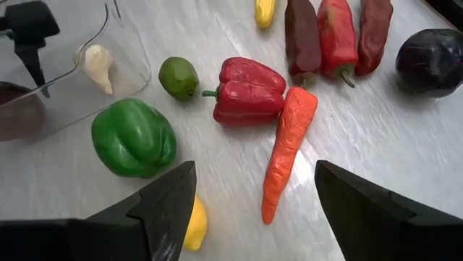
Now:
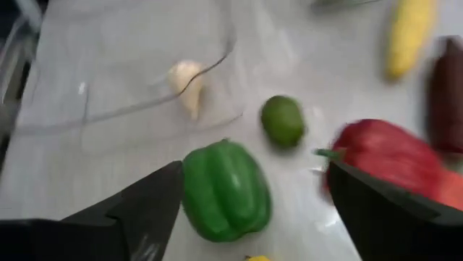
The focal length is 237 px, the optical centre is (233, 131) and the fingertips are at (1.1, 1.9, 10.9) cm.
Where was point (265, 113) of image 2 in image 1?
[160, 73]
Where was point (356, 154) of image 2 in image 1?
[223, 85]
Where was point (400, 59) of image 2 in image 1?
[262, 12]
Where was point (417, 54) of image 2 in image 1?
[275, 5]
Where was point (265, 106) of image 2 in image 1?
[160, 68]
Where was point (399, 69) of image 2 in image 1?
[264, 21]
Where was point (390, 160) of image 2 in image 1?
[246, 86]
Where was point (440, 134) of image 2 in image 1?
[291, 63]
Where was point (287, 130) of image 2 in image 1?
[179, 82]
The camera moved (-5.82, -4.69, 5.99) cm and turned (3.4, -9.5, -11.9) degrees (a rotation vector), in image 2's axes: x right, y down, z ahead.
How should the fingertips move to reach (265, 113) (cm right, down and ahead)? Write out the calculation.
In image 1: (160, 73)
Lens distortion: small
Corrected for the turn = (160, 73) rotated by (-3.4, 9.5, 11.9) degrees = (213, 80)
Parallax in x = 213 − 265 = -52 px
Pixels from centre = 213 − 233 = -20 px
Depth = (focal length × move right − pixels from centre × move ahead) ÷ parallax = (237 × (-5.82) − (-20) × 5.99) ÷ (-52) = (-1379.34 − (-119.8)) ÷ (-52) = -1259.54 ÷ (-52) = 24.2 cm
Right of the camera = (x − centre x) × depth ÷ focal length = (265 − 233) × 24.2 ÷ 237 = 3.3 cm
Down from the camera = (y − centre y) × depth ÷ focal length = (113 − 131) × 24.2 ÷ 237 = -1.8 cm
From the fingertips = (right, down, depth) − fingertips = (3.3, -1.8, 24.2) − (1.1, 1.9, 10.9) = (2.2, -3.7, 13.3) cm
Would closing now pinch that exact spot? no
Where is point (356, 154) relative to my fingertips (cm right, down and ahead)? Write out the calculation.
In image 1: (223, 85)
Lens distortion: small
Corrected for the turn = (223, 85) rotated by (-3.4, 9.5, 11.9) degrees = (270, 102)
Parallax in x = 270 − 356 = -86 px
Pixels from centre = 270 − 233 = 37 px
Depth = (focal length × move right − pixels from centre × move ahead) ÷ parallax = (237 × (-5.82) − 37 × 5.99) ÷ (-86) = (-1379.34 − 221.63) ÷ (-86) = -1600.97 ÷ (-86) = 18.6 cm
Right of the camera = (x − centre x) × depth ÷ focal length = (356 − 233) × 18.6 ÷ 237 = 9.7 cm
Down from the camera = (y − centre y) × depth ÷ focal length = (154 − 131) × 18.6 ÷ 237 = 1.8 cm
From the fingertips = (right, down, depth) − fingertips = (9.7, 1.8, 18.6) − (1.1, 1.9, 10.9) = (8.6, -0.1, 7.7) cm
Would closing now pinch that exact spot? no
